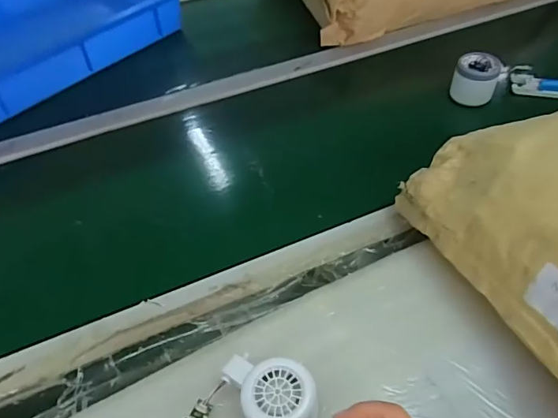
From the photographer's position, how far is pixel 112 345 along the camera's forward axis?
16.59 inches

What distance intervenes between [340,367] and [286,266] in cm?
12.8

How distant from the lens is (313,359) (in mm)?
391

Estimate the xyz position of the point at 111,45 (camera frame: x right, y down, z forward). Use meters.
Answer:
(-0.267, -0.259, 0.754)

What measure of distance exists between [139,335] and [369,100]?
59.6 cm

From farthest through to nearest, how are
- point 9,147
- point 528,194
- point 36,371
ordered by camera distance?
point 9,147, point 36,371, point 528,194

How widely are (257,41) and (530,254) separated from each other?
2.216ft

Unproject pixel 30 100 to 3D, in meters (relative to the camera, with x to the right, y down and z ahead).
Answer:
(-0.366, -0.157, 0.690)

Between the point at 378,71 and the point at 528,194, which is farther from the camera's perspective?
the point at 378,71

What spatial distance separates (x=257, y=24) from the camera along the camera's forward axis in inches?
35.36

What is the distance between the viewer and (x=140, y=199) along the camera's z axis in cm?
54.4

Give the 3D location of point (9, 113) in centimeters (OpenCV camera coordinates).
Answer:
(-38.4, -13.5, 66.9)

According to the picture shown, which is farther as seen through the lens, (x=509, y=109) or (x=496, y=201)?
(x=509, y=109)

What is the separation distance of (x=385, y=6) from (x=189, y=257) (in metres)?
0.51

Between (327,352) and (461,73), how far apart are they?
459mm

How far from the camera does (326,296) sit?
1.415 ft

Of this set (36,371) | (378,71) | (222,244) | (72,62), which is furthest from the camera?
(378,71)

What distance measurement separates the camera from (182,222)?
51.0 centimetres

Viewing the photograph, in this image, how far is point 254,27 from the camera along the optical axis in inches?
35.22

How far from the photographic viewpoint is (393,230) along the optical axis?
1.650 feet

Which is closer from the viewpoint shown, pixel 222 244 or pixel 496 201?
pixel 496 201

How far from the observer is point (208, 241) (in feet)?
1.64

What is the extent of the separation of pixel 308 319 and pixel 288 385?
0.09 metres
